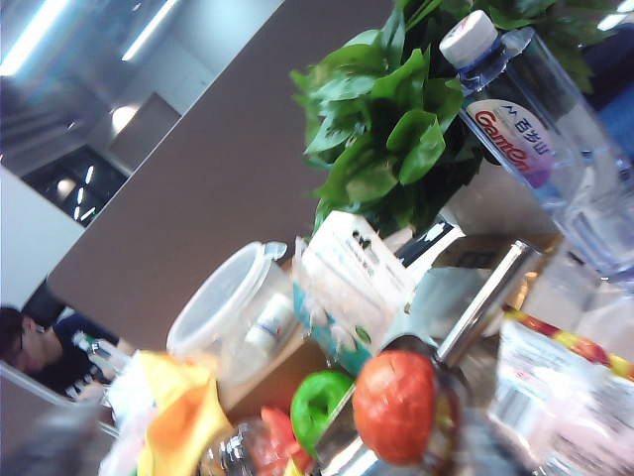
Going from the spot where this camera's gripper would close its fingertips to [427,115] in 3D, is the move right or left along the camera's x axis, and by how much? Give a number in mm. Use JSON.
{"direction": "right", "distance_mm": 72}

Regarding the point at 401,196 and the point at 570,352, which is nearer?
the point at 570,352

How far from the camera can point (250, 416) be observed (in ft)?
1.623

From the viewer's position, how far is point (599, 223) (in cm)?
30.8

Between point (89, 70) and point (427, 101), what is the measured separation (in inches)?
187.55

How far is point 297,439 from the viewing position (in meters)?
0.420

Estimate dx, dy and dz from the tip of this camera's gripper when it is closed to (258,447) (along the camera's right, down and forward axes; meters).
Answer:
(-0.051, 0.159, 0.325)

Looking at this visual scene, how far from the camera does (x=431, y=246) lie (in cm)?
59.8

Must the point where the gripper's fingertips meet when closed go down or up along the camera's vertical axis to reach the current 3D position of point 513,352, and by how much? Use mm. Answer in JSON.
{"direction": "down", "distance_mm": 29}

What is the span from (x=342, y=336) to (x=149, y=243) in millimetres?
416

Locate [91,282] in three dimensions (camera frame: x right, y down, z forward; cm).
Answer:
(-36.9, 7.3, 72.3)

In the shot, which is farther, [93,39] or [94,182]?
[94,182]

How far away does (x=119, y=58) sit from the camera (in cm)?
420.6

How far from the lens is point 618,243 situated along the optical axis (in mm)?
315

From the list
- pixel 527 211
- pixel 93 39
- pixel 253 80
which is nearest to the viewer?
pixel 527 211

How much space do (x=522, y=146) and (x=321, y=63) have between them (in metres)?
0.161

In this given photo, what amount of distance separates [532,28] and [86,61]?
4.789m

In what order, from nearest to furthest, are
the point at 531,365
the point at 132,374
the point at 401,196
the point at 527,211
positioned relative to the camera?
the point at 531,365 < the point at 401,196 < the point at 527,211 < the point at 132,374

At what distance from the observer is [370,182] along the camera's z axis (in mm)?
328

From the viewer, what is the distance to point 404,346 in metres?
0.334

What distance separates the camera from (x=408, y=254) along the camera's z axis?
62.8cm

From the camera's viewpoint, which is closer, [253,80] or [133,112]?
[253,80]

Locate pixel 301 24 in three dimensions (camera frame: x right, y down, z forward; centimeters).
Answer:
(-2.7, -27.5, 58.7)

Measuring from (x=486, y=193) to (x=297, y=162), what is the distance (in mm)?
342

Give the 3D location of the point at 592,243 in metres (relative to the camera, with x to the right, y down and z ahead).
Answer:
(0.191, 0.005, 0.320)

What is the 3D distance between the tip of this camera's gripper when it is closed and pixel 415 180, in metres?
0.224

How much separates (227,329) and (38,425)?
24.60 inches
